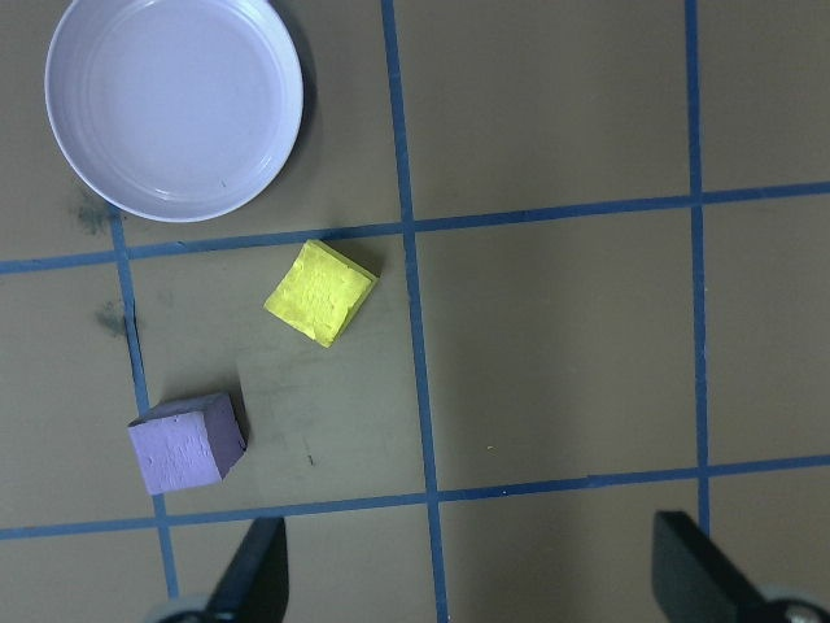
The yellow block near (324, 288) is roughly 6 centimeters across.
